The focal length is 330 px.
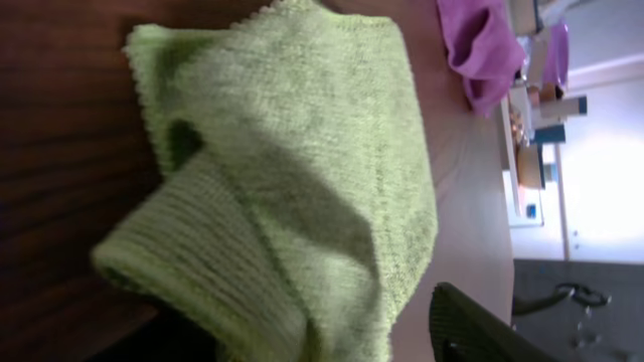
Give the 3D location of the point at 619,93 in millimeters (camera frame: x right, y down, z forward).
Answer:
(2658, -800, 2918)

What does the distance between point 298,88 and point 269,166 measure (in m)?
0.02

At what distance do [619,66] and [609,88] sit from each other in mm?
195

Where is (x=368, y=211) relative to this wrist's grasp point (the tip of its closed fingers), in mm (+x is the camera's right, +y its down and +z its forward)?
(16, -24, 13)

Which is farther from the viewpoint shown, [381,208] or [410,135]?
[410,135]

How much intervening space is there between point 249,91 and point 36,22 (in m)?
0.05

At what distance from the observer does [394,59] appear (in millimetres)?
141

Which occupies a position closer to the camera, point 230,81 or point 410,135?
point 230,81

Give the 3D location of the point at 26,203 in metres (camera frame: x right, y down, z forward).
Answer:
(-0.061, 0.004, 0.066)

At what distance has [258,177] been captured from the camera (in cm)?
6.6

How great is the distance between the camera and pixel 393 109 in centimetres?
13.6

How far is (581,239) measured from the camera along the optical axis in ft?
10.36

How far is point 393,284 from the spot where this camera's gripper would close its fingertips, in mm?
46

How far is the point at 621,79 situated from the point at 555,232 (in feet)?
4.95

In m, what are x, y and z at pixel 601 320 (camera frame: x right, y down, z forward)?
(2.391, 1.199, 2.796)

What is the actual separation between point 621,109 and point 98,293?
4.00 metres

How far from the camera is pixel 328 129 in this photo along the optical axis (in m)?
0.09

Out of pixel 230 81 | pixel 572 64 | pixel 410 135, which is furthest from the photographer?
pixel 572 64

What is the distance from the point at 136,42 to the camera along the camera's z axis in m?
0.09

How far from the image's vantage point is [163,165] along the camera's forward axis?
89mm

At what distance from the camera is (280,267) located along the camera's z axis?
6.8 cm

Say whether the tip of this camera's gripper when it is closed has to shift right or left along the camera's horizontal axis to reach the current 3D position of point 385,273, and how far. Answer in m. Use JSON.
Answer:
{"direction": "right", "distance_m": 0.025}

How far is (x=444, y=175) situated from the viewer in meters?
0.34

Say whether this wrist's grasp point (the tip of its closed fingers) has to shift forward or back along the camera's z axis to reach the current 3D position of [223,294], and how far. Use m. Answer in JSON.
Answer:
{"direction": "back", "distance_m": 0.038}

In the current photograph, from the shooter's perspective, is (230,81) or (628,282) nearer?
(230,81)

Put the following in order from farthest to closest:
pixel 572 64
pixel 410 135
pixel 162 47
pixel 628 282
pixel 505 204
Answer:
pixel 572 64
pixel 628 282
pixel 505 204
pixel 410 135
pixel 162 47

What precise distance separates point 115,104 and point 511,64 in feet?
1.56
